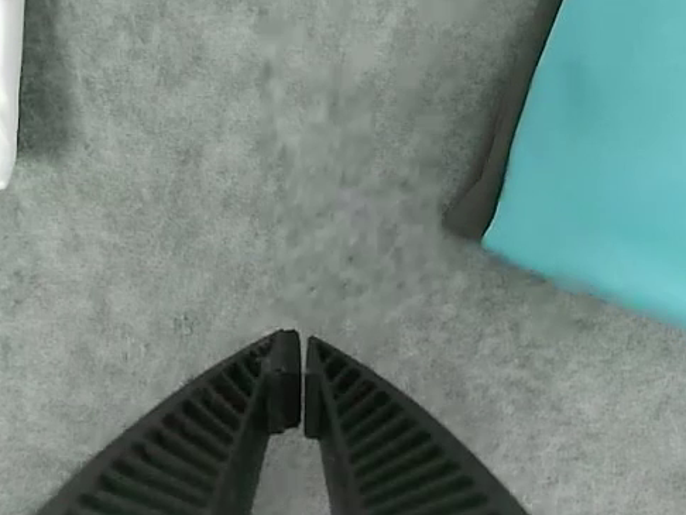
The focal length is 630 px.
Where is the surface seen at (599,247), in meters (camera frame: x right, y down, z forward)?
(0.092, -0.004, 0.229)

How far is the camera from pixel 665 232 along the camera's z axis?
8.87 inches

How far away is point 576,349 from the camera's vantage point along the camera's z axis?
27.6 centimetres

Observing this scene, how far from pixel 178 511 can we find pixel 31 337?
7.69 inches

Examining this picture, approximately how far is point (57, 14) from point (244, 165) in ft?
0.292

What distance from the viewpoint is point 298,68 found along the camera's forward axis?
0.251 m

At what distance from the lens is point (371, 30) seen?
0.252 metres

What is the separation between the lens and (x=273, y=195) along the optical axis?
0.255 meters

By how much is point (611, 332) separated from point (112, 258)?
21.1 centimetres

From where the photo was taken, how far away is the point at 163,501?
0.282 ft

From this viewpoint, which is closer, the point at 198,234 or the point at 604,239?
the point at 604,239

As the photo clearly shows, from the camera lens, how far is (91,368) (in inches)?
10.08

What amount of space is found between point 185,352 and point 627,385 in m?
0.190

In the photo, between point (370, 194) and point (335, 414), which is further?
point (370, 194)

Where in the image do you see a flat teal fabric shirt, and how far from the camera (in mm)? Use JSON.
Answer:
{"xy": [668, 120], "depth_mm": 223}

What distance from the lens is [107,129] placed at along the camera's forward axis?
246 mm

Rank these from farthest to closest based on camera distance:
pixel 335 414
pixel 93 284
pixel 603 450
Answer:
pixel 603 450 > pixel 93 284 > pixel 335 414

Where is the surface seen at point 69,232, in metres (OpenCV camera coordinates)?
(-0.107, -0.010, 0.249)
